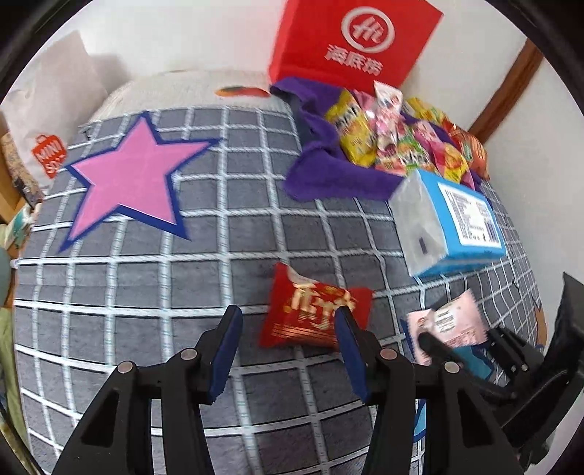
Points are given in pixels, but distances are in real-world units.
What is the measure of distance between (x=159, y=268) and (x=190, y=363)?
3.60 inches

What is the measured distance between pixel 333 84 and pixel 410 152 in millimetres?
191

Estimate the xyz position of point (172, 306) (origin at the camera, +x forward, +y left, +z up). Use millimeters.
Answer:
(129, 74, -34)

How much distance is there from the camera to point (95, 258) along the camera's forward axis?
123mm

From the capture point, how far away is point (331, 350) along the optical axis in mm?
143

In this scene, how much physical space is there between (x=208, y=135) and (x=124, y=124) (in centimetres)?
11.9

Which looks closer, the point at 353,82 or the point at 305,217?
the point at 305,217

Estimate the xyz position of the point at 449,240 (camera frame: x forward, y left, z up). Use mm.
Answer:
(146, -130, 11)

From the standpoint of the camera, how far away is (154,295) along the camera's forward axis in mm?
128

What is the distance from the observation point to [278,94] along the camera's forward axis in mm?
276

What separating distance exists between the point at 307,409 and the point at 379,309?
9.4 cm

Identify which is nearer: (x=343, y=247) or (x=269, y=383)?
(x=269, y=383)

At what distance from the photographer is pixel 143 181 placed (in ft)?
0.536

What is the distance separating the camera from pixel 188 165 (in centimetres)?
18.2

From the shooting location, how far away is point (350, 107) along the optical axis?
196mm

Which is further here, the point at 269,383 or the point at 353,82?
the point at 353,82

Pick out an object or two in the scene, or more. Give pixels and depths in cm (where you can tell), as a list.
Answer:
- purple cloth (328, 175): 18.2 cm
- red paper bag (350, 40)
- red snack packet (314, 310): 13.5 cm
- blue tissue pack (449, 223): 15.1 cm
- white Miniso bag (47, 120)

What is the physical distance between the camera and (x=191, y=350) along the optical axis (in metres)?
0.075
